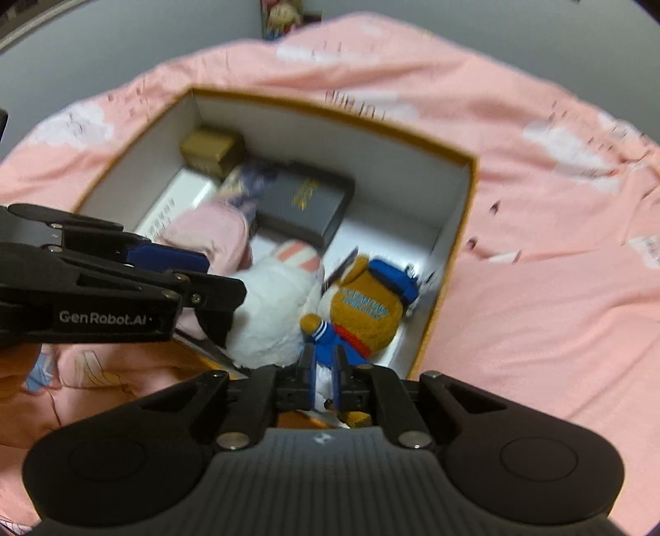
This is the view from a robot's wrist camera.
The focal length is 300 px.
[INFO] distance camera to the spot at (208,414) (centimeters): 6.6
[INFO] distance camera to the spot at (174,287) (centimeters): 12.3
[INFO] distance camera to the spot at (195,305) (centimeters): 14.0
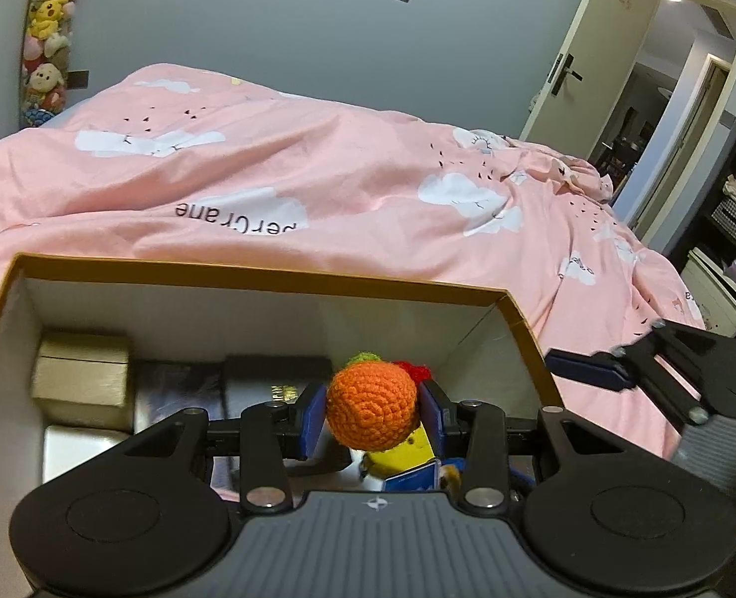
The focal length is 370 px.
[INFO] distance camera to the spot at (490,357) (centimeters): 24.7
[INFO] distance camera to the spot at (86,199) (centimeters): 28.9
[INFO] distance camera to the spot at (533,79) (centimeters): 160.9
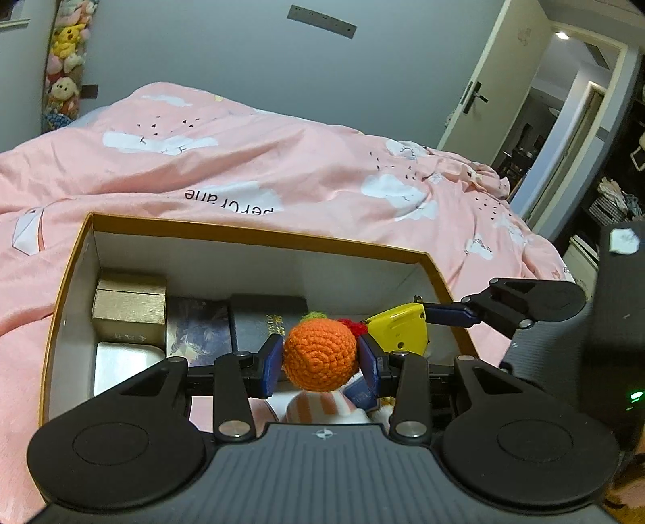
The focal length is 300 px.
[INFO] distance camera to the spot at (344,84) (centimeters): 162.8
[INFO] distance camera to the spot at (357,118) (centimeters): 179.3
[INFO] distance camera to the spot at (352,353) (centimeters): 13.9
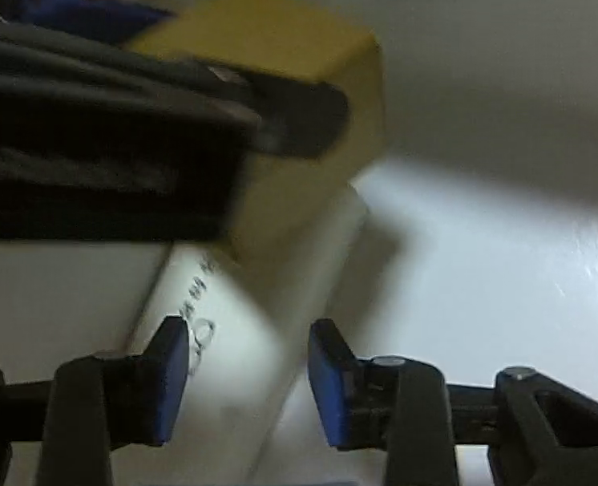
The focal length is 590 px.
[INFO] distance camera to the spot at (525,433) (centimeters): 7.5
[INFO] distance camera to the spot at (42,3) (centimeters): 13.3
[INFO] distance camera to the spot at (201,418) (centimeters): 17.5
